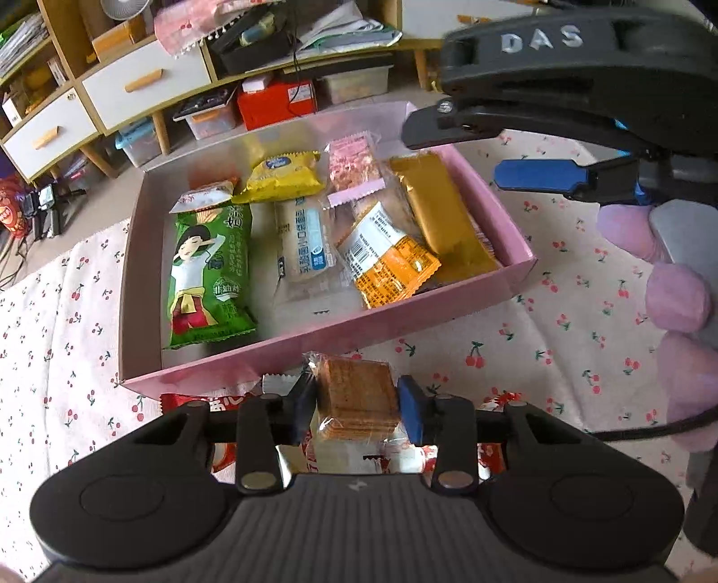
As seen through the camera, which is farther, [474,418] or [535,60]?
[474,418]

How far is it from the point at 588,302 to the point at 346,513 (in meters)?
0.230

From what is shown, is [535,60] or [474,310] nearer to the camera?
[535,60]

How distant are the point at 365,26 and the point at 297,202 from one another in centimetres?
81.9

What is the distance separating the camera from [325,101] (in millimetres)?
884

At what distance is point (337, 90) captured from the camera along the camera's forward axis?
0.852 meters

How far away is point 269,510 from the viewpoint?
5.0cm

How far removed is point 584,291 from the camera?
0.673 ft

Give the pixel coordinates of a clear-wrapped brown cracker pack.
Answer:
(357,397)

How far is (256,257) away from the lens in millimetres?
219

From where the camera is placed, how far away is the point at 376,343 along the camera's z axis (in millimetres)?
197

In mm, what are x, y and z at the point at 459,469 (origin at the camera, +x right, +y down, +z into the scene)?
(22, 35, 63)

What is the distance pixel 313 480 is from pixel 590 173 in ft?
0.554

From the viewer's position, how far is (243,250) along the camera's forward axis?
0.625 ft

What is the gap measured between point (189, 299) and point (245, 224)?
0.066 meters

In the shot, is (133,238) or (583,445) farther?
(133,238)

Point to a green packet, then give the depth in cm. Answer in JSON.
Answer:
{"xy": [209, 274], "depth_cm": 17.0}

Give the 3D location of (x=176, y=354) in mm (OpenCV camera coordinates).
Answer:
(-117, 32, 194)

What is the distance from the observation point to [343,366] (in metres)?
0.144

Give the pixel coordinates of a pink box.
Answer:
(323, 345)

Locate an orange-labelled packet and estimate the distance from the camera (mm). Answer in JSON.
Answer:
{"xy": [386, 260], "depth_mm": 187}

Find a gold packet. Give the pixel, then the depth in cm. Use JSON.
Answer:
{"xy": [438, 215], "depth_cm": 19.6}

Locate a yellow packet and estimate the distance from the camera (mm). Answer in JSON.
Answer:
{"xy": [283, 177], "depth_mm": 214}
